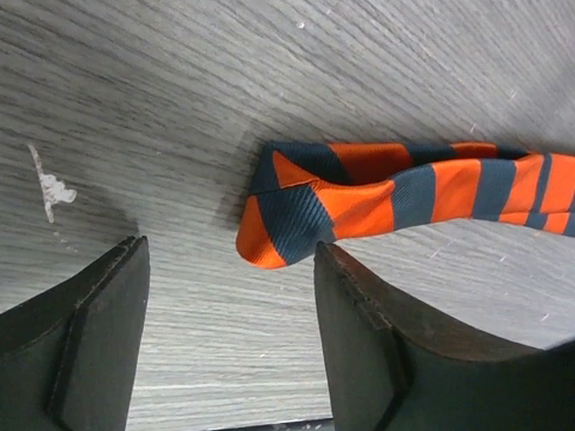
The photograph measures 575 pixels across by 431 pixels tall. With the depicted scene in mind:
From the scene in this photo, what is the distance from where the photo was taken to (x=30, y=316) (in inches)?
3.40

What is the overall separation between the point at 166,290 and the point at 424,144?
11.3cm

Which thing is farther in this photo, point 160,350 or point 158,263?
point 160,350

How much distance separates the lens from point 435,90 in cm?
18.8

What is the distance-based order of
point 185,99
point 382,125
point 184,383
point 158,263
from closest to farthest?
point 185,99 < point 158,263 < point 382,125 < point 184,383

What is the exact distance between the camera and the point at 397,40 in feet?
0.536

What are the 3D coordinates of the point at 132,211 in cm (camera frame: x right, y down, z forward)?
(-4.4, -0.1, 14.1)

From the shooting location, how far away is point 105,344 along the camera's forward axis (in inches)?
4.01

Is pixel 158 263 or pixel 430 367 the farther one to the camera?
pixel 158 263

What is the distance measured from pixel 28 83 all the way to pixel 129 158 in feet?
0.107

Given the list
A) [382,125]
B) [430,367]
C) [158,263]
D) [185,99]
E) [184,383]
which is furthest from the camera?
[184,383]

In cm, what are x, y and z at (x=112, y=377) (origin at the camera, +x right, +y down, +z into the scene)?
(-3.8, 3.5, 10.9)

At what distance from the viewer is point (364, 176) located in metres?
0.178

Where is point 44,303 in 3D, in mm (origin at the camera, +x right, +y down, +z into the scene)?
(-46, 17, 93)

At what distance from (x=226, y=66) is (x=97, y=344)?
0.077m

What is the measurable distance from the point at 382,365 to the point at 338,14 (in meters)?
0.101

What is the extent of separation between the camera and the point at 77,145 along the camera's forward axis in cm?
12.0

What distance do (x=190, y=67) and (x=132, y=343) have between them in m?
0.072

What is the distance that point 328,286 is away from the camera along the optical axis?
12.9 cm

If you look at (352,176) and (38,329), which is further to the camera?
(352,176)

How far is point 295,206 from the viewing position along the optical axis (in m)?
0.150

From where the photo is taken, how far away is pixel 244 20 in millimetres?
128
